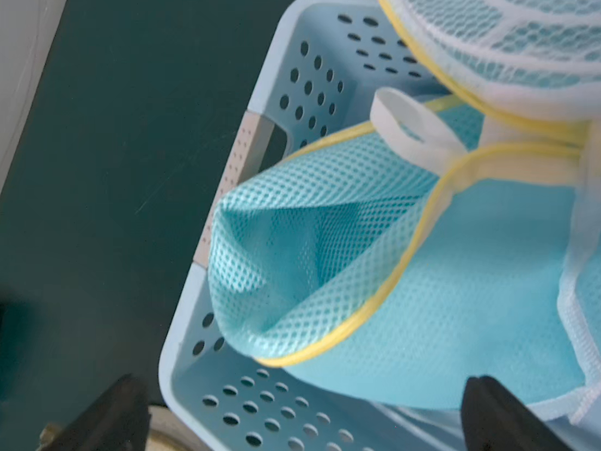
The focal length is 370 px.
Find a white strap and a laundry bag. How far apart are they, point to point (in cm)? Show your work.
White strap: pixel (430, 147), depth: about 12.5 cm
Laundry bag: pixel (459, 287), depth: about 15.1 cm
Offset across the image: about 5.5 cm
Depth offset = 15.1 - 12.5 = 2.6 cm
Straight-line distance = sqrt(offset across the image^2 + depth offset^2) = sqrt(5.5^2 + 2.6^2) = 6.1 cm
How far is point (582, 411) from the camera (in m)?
0.174
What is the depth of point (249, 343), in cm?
14.2
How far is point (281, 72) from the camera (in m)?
0.184
